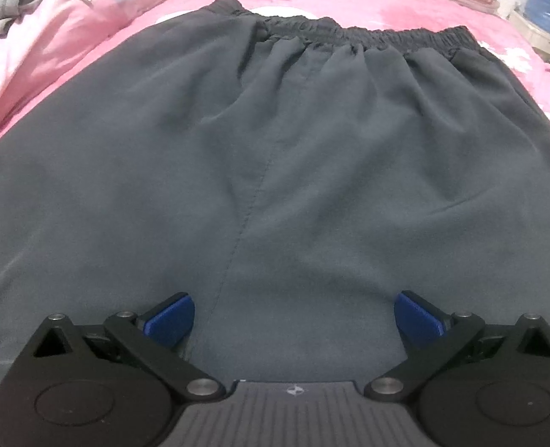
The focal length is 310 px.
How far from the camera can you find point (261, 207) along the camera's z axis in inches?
5.98

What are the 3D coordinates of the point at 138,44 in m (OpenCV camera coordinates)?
(-0.133, -0.169, 0.249)

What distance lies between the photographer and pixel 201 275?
137 mm

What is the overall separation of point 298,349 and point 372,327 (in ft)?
0.10

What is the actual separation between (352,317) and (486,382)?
7.4 cm

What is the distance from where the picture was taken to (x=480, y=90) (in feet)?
0.63

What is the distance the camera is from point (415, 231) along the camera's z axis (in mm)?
142

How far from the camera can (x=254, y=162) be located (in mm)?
166

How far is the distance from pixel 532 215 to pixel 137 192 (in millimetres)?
231

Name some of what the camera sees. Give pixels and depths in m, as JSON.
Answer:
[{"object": "elastic waistband", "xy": [366, 36], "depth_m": 0.223}, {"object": "bed", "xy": [521, 70], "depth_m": 0.256}]

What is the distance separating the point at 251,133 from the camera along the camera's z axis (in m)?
0.18

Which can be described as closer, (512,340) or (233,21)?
(512,340)

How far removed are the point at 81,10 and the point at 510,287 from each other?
470mm

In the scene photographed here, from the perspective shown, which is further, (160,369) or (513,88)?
(513,88)

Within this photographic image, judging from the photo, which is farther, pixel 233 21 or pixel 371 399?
pixel 233 21

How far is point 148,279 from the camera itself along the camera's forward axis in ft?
0.45

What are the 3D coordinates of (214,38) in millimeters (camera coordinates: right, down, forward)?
(-53, -155, 230)

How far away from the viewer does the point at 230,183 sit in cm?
16.1
